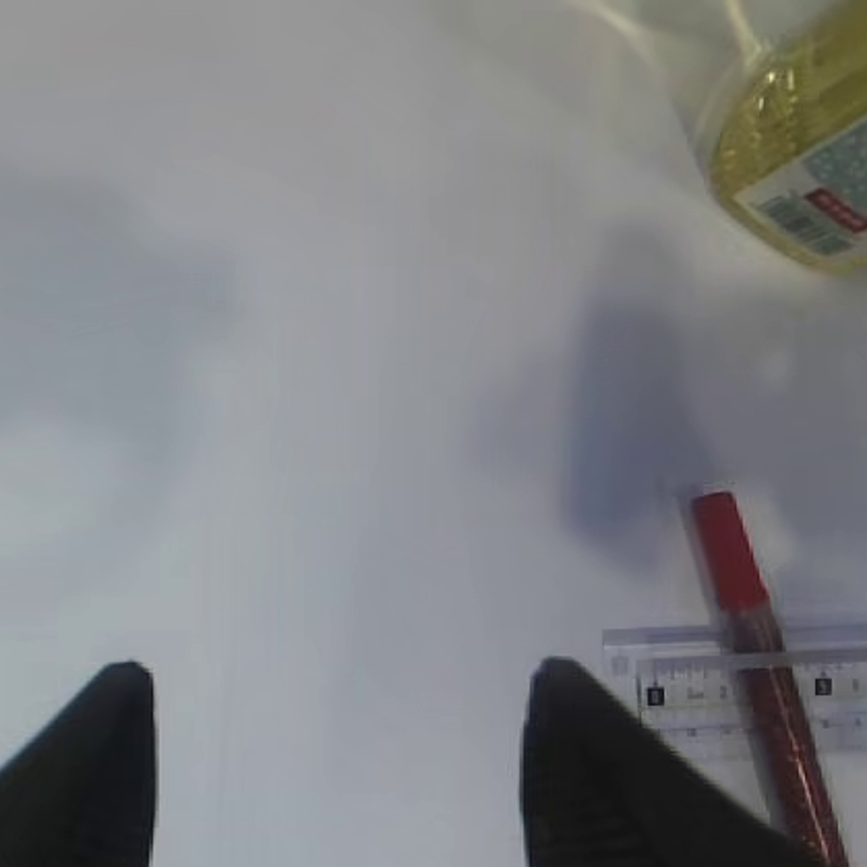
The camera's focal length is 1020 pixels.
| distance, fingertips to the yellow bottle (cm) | 21.0 |
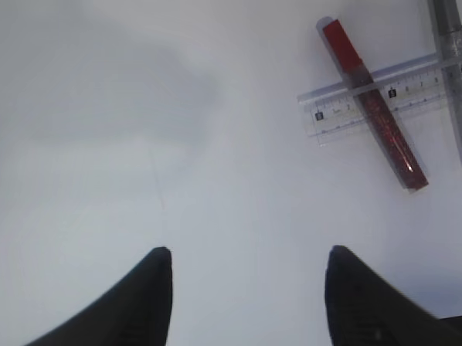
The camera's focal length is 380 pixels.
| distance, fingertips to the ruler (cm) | 19.5 |
